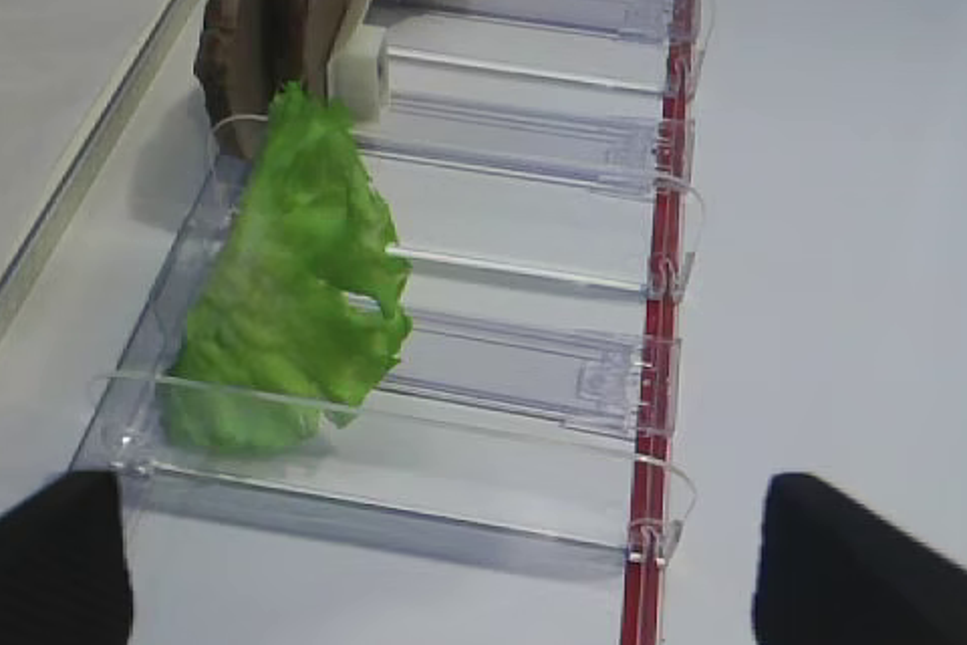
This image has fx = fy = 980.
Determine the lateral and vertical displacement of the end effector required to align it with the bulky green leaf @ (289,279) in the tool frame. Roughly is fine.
Left by 5 centimeters, then down by 2 centimeters.
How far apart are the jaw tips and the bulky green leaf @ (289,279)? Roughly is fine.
18 centimeters.
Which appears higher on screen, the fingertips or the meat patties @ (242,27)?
The meat patties @ (242,27).
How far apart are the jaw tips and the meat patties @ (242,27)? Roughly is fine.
26 centimeters.
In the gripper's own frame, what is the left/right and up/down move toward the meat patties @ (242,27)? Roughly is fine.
Left by 7 centimeters, then up by 4 centimeters.
